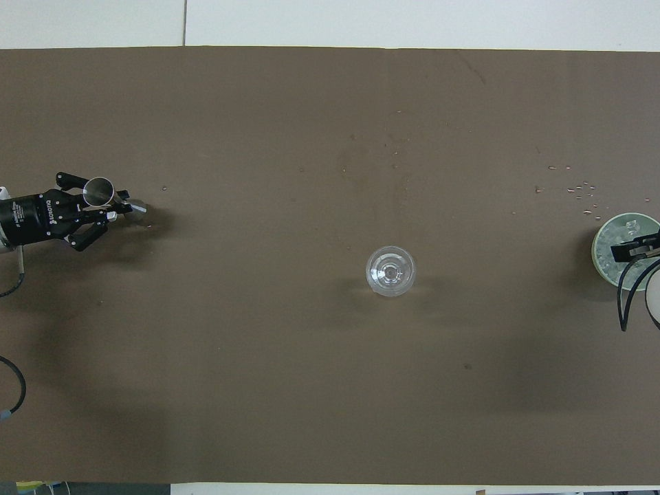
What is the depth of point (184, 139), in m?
0.88
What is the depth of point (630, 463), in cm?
81.4
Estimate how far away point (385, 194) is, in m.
0.87
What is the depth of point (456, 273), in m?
0.85
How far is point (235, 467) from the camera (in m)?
0.81
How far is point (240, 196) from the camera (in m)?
0.87
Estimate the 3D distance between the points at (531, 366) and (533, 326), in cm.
7.0
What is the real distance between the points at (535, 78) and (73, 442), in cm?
105.4
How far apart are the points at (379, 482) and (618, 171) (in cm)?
70.8
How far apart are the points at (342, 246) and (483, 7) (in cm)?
54.1
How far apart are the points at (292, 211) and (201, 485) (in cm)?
50.2
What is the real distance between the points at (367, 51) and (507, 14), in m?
0.28
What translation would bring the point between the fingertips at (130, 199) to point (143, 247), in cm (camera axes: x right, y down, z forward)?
-0.6, 8.0, 5.4
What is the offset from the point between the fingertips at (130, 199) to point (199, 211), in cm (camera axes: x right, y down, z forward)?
8.9, 1.4, 6.9
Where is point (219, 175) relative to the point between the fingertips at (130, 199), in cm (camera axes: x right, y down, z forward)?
12.3, -5.3, 8.0
